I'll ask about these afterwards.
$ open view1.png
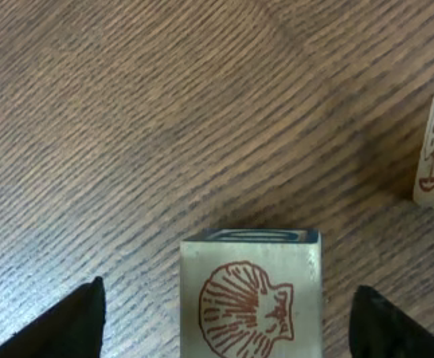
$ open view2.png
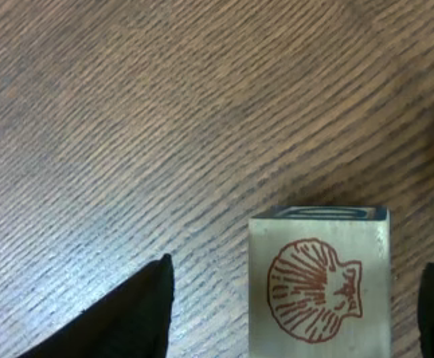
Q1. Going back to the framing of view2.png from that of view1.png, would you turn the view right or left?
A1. left

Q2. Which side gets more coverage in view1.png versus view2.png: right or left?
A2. right

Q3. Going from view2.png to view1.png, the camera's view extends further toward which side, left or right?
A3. right

